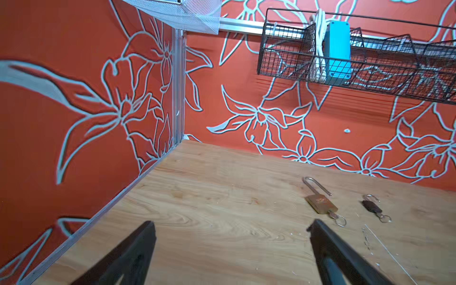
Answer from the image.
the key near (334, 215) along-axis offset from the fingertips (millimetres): 194
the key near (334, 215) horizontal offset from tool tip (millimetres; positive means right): 244
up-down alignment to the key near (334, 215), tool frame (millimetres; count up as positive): -235
